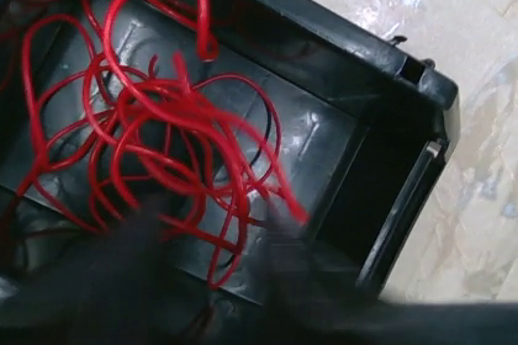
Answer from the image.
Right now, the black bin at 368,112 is 9.0cm from the gripper tips.
